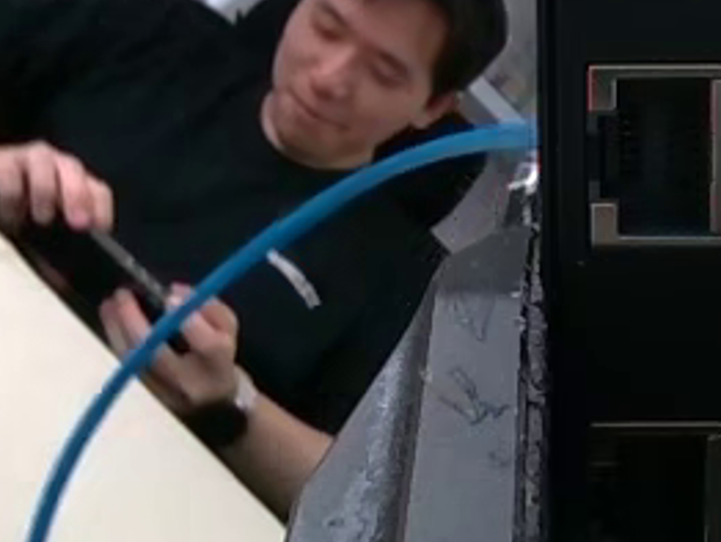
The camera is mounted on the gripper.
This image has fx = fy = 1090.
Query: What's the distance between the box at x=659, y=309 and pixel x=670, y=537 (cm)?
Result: 2 centimeters.
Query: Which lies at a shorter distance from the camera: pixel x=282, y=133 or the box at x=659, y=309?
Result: The box at x=659, y=309.
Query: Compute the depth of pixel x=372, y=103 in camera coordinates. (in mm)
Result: 1024 millimeters.
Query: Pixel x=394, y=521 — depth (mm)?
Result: 66 millimeters.
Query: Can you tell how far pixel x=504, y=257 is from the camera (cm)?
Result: 9 centimeters.
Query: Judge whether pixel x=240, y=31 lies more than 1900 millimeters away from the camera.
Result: No.
